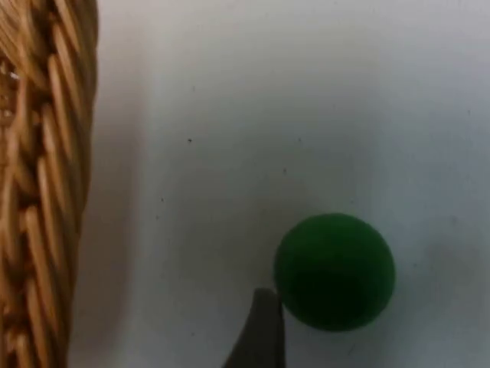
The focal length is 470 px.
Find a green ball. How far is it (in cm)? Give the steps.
Location: (334, 267)
Edges: (274, 272), (394, 272)
Size in pixels = 394 - 274 = 120 px
Physical size ≈ 4.3 cm
Depth = focal length × physical size / size in pixels = 470 × 4.3 / 120 = 16.8 cm
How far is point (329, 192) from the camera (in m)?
0.196
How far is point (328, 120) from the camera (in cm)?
19.9
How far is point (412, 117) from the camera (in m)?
0.194
